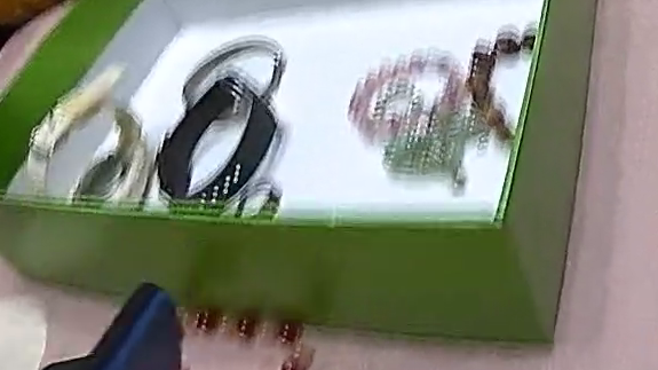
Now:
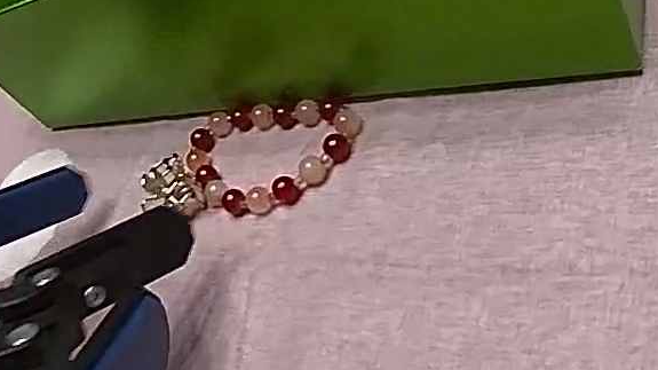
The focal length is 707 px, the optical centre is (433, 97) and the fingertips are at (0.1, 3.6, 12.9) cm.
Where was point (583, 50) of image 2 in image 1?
[502, 322]
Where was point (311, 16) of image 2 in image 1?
[273, 251]
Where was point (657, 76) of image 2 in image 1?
[561, 359]
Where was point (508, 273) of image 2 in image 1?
out of view
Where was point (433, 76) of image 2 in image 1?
[375, 319]
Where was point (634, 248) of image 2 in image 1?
out of view
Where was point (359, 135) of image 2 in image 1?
[310, 365]
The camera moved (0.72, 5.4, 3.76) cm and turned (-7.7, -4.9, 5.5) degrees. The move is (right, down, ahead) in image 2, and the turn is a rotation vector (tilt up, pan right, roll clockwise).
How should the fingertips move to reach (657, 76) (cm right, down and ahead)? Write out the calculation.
Same point in image 1: (561, 359)
Lens distortion: too large to triangulate
Estimated depth ≈ 18.2 cm
Right of the camera ≈ 6.0 cm
Down from the camera ≈ -0.6 cm
From the fingertips = (right, down, depth) - fingertips = (6.0, -0.6, 18.2) - (0.1, 3.6, 12.9) = (5.9, -4.2, 5.3) cm
Between the fingers? no
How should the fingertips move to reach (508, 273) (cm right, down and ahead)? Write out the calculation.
Same point in image 1: out of view, so can't triangulate
Estimated depth ≈ 16.6 cm
Right of the camera = (x - centre x) · depth / focal length = (508 - 433) · 16.6 / 707 = 1.8 cm
Down from the camera = (y - centre y) · depth / focal length = (273 - 97) · 16.6 / 707 = 4.1 cm
From the fingertips = (right, down, depth) - fingertips = (1.8, 4.1, 16.6) - (0.1, 3.6, 12.9) = (1.7, 0.5, 3.7) cm
Between the fingers? no
